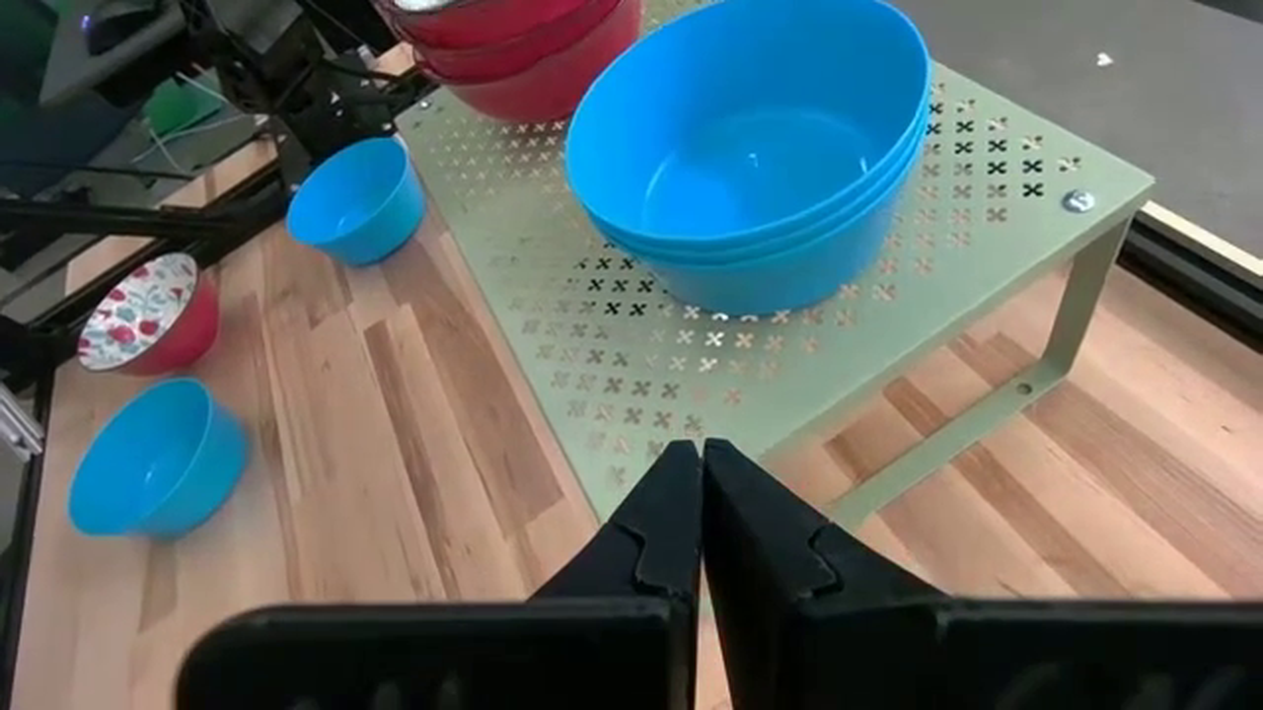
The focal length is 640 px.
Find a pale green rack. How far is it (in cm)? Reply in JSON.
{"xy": [652, 371], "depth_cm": 23.6}
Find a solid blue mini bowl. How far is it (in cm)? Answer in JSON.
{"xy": [713, 158], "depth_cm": 25.5}
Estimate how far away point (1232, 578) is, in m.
0.257
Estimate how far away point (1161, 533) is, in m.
0.272
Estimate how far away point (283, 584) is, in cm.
41.1
